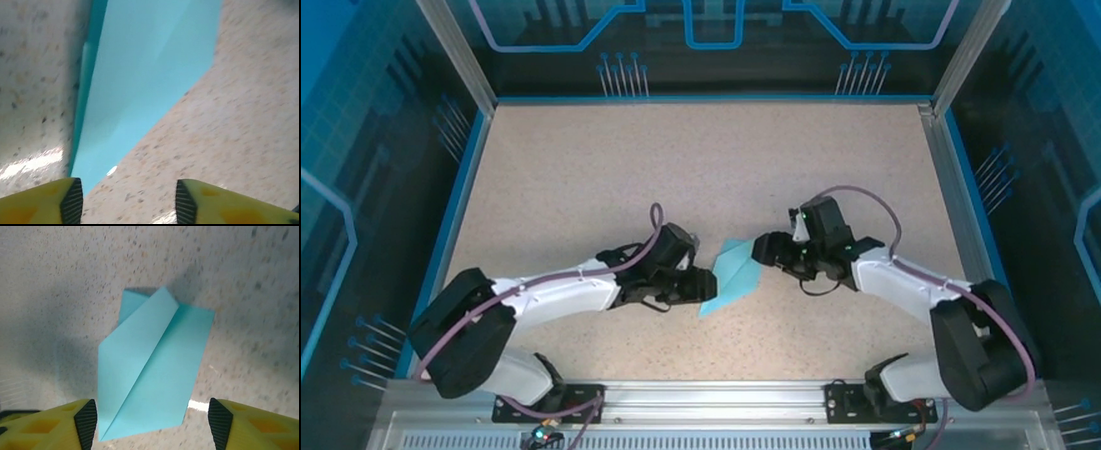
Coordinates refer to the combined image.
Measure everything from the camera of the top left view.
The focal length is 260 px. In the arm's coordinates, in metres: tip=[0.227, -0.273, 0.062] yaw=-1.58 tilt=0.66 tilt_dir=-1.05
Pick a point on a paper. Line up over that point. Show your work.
Paper: at (151, 51)
Going straight down, the gripper lands at: (77, 149)
Gap right in the image ≈ 0.047 m
Gap up in the image ≈ 0.051 m
Image right, in the arm's axes = (cos(yaw), sin(yaw)) = (cos(-1.58), sin(-1.58)) = (-0.009, -1.000)
Image up, in the arm's axes = (-sin(yaw), cos(yaw)) = (1.000, -0.009)
Move = gap right × image right + gap up × image up = 0.047 × (-0.009, -1.000) + 0.051 × (1.000, -0.009) = (0.051, -0.047) m
Goal = tip + move = (0.227, -0.273) + (0.051, -0.047) = (0.278, -0.320) m
Distance to move = √(0.051² + (-0.047)²) = 0.069 m
Lined up to begin with (within 0.02 m)? 0.069 ≥ 0.02, so no
